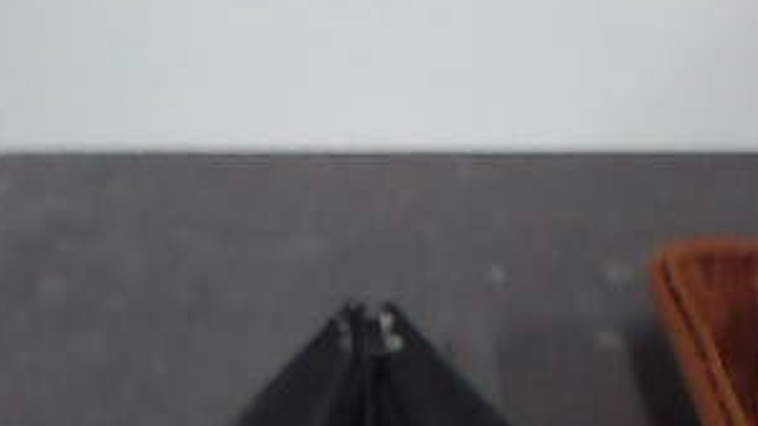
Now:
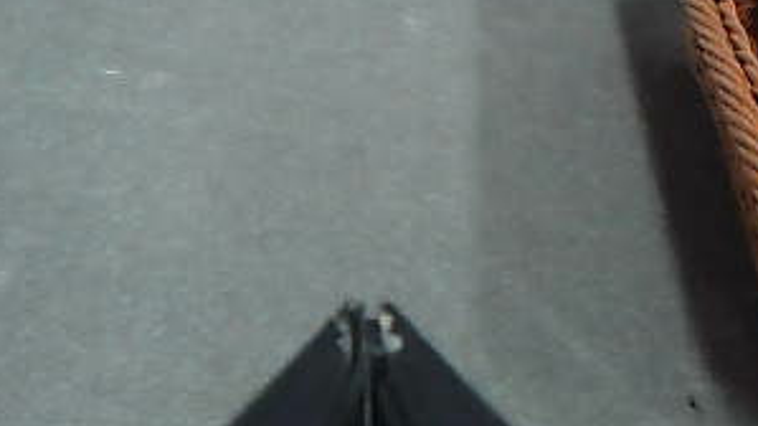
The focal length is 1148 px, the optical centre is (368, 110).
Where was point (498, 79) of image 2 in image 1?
out of view
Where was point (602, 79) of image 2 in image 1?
out of view
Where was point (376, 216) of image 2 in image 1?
out of view
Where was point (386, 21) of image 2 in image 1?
hidden
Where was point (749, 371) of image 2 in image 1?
out of view
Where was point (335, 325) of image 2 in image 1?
on the gripper
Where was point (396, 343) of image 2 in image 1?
on the gripper
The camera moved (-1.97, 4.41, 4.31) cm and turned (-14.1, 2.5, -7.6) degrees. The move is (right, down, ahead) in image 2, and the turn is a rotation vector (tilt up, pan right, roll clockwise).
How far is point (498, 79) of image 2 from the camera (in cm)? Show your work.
In image 1: out of view, so can't triangulate
Estimated depth: about 44.0 cm
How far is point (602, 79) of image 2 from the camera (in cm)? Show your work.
In image 1: out of view, so can't triangulate
Estimated depth: about 45.1 cm
